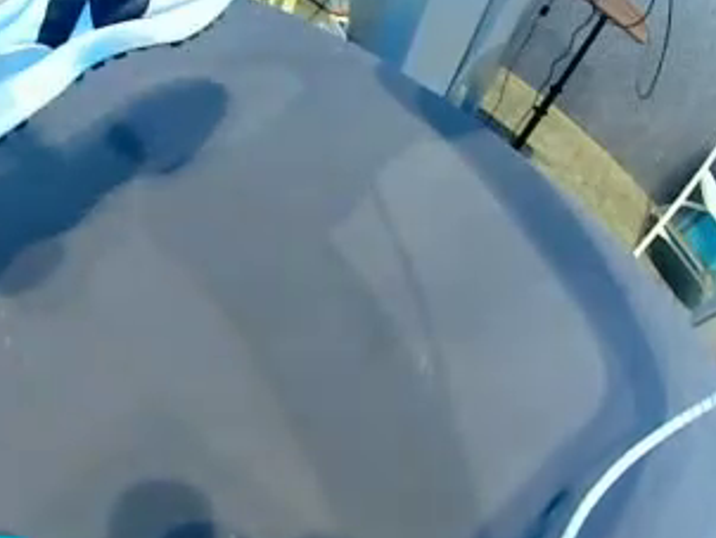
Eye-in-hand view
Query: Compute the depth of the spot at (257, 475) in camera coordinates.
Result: 0.318 meters
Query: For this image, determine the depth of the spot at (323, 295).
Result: 0.408 meters
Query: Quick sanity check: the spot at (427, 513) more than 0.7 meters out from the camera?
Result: No
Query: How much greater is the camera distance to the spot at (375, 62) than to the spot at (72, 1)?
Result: 0.383 meters
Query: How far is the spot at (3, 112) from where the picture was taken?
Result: 0.234 meters
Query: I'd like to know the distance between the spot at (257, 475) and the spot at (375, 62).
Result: 0.517 meters
